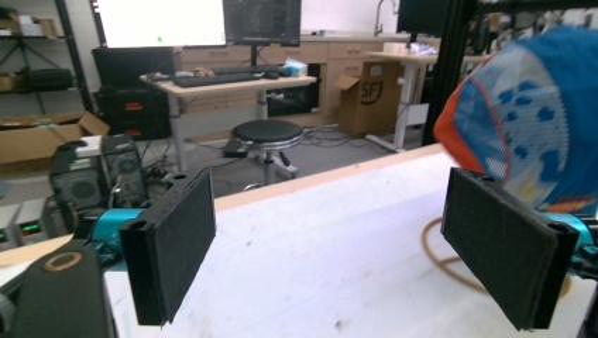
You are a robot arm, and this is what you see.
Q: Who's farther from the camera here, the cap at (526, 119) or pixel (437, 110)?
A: Pixel (437, 110), it's more distant.
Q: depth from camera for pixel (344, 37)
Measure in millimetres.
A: It's about 2886mm away.
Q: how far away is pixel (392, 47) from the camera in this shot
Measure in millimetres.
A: Its depth is about 2457mm.
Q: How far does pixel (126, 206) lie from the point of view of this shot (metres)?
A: Approximately 1.544m.
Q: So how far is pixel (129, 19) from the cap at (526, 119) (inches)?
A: roughly 64.7in
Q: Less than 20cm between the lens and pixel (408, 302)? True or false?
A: false
